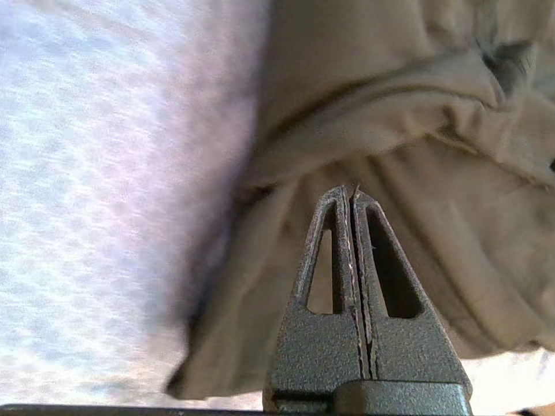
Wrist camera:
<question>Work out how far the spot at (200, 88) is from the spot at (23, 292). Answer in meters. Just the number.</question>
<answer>0.10</answer>
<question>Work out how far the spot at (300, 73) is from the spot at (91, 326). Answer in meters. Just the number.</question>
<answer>0.14</answer>
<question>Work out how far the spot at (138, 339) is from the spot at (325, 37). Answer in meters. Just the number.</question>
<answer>0.16</answer>
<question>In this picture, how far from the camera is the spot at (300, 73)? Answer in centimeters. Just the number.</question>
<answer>16</answer>
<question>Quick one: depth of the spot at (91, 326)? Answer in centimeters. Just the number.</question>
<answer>16</answer>
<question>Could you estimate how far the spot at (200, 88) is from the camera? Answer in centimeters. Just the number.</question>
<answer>16</answer>
